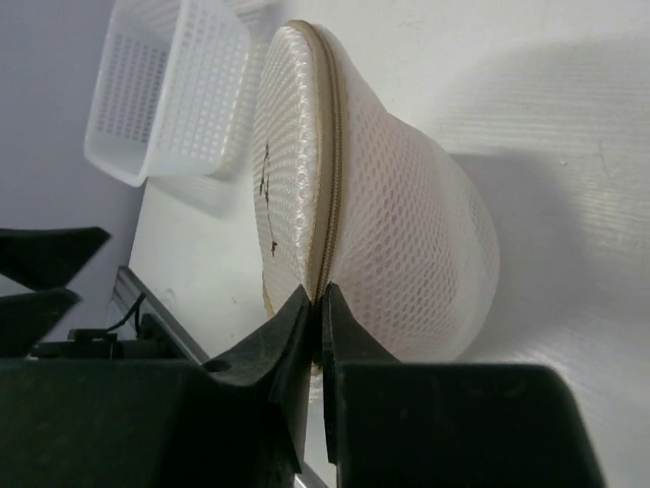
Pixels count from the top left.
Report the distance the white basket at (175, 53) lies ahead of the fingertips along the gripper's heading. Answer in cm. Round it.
Roughly 34 cm.
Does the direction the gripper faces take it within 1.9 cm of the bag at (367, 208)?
No.
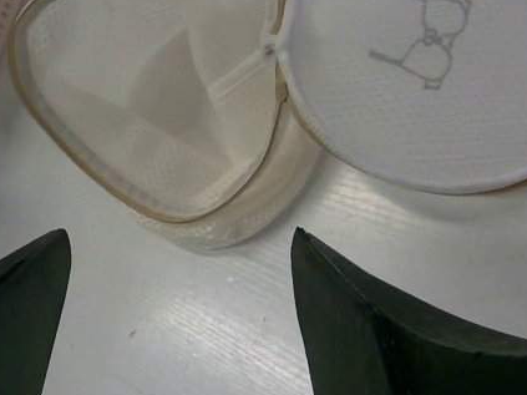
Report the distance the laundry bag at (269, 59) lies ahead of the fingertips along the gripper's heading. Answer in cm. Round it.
Roughly 13 cm.
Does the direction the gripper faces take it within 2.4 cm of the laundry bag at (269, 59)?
No.
